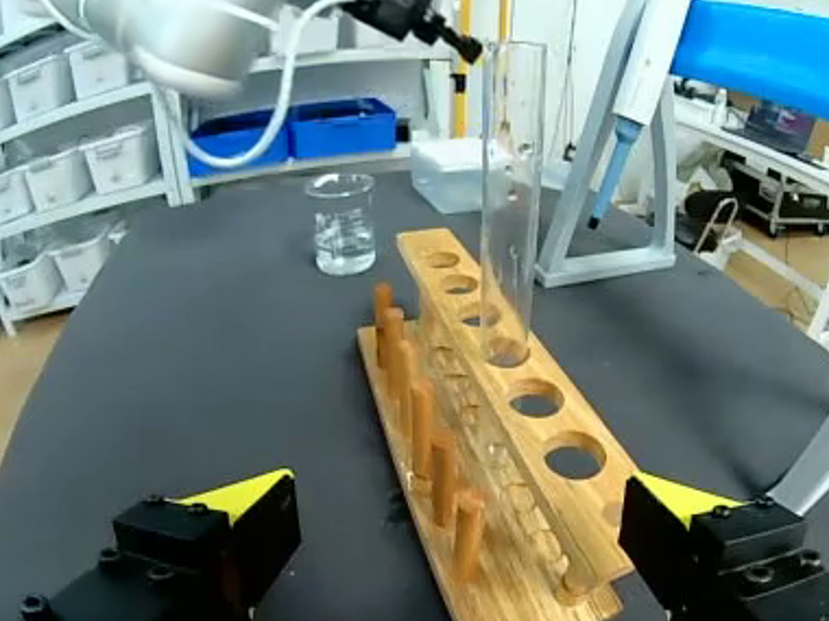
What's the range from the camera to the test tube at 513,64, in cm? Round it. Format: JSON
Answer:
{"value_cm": 13}
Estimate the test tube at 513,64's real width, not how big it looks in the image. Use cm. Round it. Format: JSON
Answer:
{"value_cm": 2}
